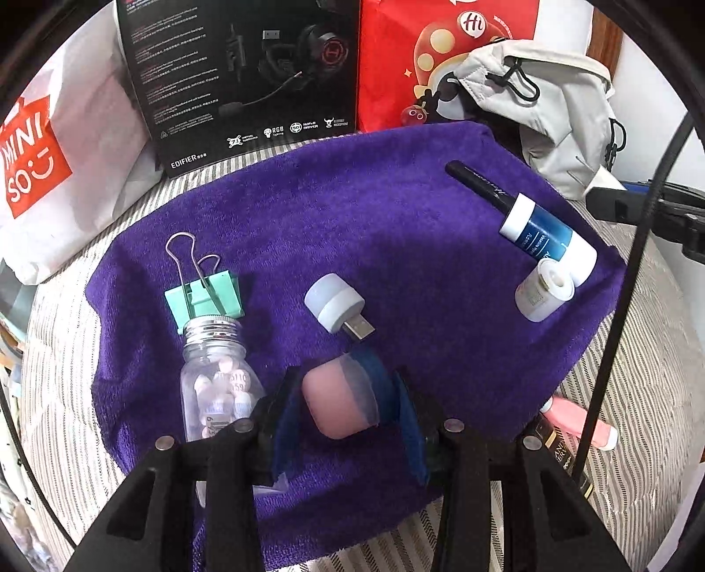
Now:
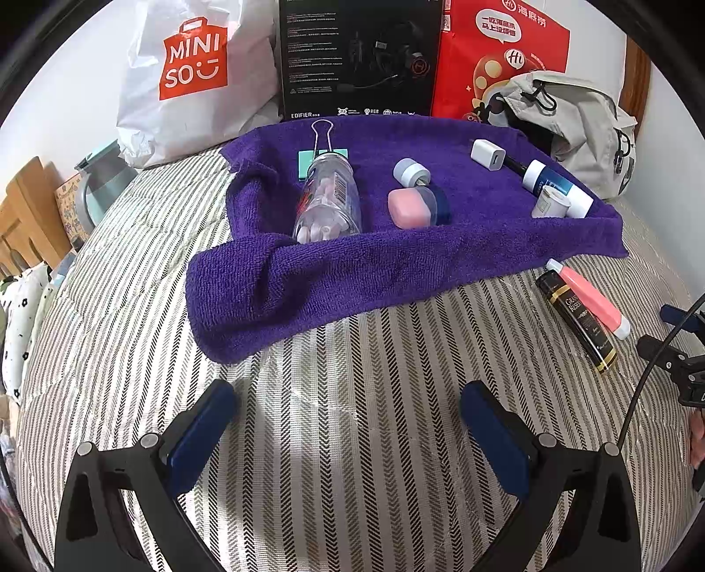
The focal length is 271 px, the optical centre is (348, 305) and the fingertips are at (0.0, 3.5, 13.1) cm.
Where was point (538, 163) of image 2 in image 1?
[525, 200]
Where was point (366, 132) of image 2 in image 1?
[263, 192]
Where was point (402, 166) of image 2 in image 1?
[319, 297]
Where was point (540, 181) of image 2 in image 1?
[529, 232]
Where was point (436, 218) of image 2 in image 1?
[377, 421]
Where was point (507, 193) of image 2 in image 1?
[481, 268]
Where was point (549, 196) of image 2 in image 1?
[546, 288]
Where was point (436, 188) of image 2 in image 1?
[371, 346]
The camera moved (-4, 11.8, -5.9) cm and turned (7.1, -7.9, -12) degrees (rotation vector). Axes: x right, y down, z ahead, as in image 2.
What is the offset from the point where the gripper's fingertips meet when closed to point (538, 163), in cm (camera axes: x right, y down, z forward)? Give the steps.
In image 1: (525, 200)
Lens distortion: too large to triangulate
Depth ≈ 19.3 cm
Right of the camera ≈ 19.0 cm
Down from the camera ≈ -14.2 cm
From the fingertips = (right, down, depth) − fingertips = (19.0, -14.2, 19.3) − (0.0, 3.5, 13.1) = (19.0, -17.7, 6.2) cm
Would the fingertips close on that exact spot? no
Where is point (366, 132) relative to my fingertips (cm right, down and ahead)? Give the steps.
In image 1: (263, 192)
Lens distortion: too large to triangulate
Depth ≈ 24.2 cm
Right of the camera ≈ 1.9 cm
Down from the camera ≈ -18.2 cm
From the fingertips = (right, down, depth) − fingertips = (1.9, -18.2, 24.2) − (0.0, 3.5, 13.1) = (1.9, -21.7, 11.1) cm
Would the fingertips close on that exact spot? no
